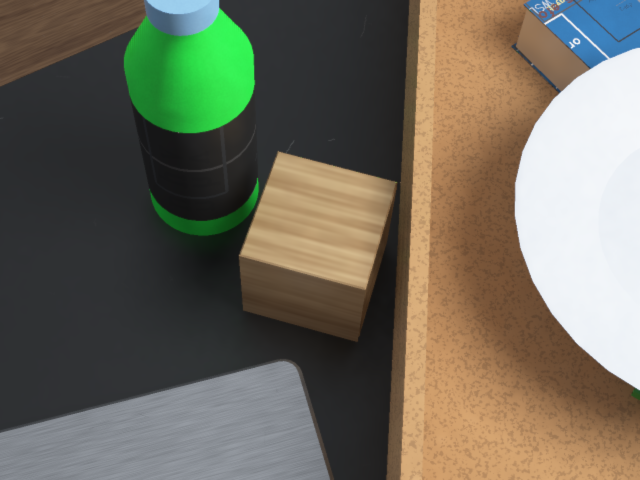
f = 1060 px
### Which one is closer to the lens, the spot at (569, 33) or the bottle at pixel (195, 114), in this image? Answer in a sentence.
The nearer one is the bottle at pixel (195, 114).

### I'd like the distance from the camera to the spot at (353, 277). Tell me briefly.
Roughly 18 inches from the viewpoint.

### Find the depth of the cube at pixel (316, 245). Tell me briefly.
19 inches.

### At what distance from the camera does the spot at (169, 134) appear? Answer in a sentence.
That's 18 inches.

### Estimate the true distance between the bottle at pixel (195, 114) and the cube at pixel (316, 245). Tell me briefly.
Approximately 3 inches.

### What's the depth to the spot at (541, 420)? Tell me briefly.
20 inches.

